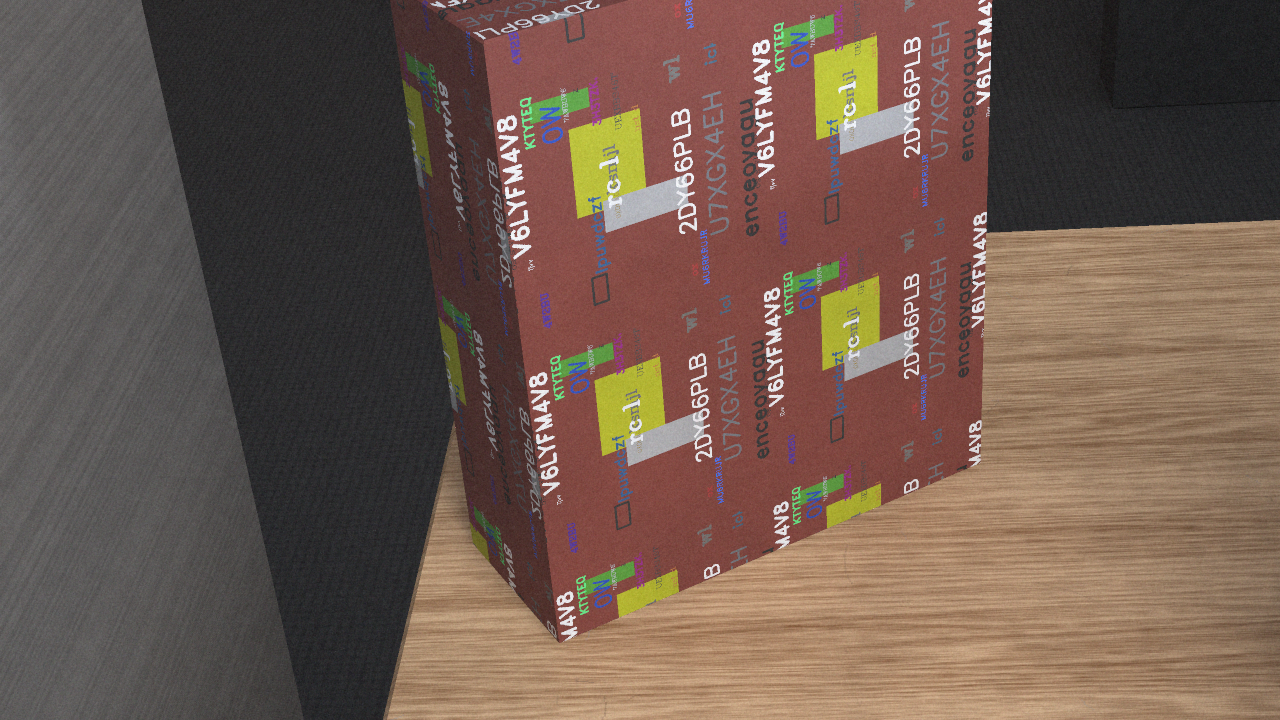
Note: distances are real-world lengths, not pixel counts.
The point at 229,180 and the point at 408,373 are 24.1 inches apart.
In camera coordinates, the point at 679,640 has a depth of 23.6 inches.
The point at 735,167 sits 21.8 inches from the camera.
Comparing the point at 632,307 and the point at 408,373, the smaller distance from the camera belongs to the point at 632,307.
The camera is separated from the point at 841,123 by 22.3 inches.
Of the point at 863,175 and the point at 229,180, the more remote from the camera is the point at 229,180.
